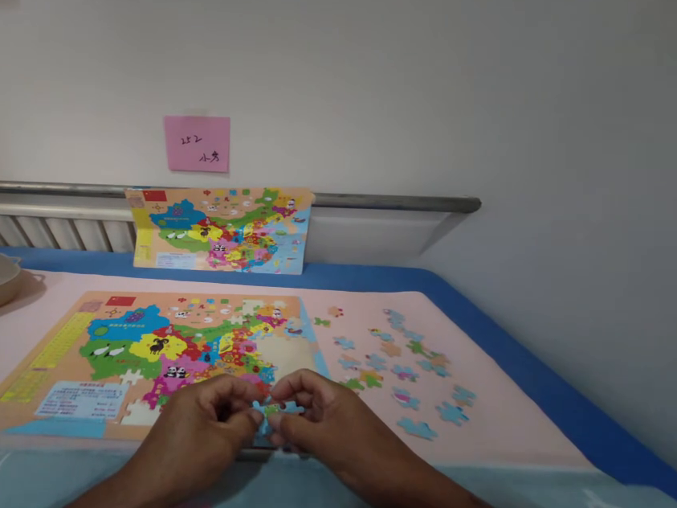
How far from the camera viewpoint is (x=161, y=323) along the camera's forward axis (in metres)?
0.371

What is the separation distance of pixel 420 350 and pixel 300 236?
0.349 metres

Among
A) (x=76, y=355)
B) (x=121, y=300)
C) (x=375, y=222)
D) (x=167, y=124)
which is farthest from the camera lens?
(x=375, y=222)

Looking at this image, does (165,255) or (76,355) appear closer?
(76,355)

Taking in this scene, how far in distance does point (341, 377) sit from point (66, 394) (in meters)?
0.377

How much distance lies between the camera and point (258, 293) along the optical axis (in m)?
0.523

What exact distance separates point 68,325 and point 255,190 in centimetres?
50.9

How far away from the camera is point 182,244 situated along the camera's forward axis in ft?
1.812

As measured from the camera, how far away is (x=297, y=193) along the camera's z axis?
1.864 feet

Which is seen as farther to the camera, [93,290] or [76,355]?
[93,290]

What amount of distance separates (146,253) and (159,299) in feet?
0.653

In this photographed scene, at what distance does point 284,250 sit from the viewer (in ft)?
2.033

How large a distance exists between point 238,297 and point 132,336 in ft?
0.723

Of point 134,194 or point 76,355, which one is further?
point 134,194

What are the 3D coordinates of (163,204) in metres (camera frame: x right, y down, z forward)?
(-0.375, -0.155, 0.487)

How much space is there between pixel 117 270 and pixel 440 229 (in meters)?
0.826

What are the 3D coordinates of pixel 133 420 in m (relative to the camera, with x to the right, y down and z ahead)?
(-0.226, 0.269, 0.233)

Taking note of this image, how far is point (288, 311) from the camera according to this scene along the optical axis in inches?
19.42

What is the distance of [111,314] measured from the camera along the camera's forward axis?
0.350 m

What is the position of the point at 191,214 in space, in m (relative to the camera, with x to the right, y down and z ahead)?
(-0.323, -0.126, 0.525)

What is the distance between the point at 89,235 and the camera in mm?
507

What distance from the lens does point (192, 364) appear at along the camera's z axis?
0.320 m

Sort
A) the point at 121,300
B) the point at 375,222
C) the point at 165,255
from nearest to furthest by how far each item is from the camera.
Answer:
the point at 121,300 < the point at 165,255 < the point at 375,222
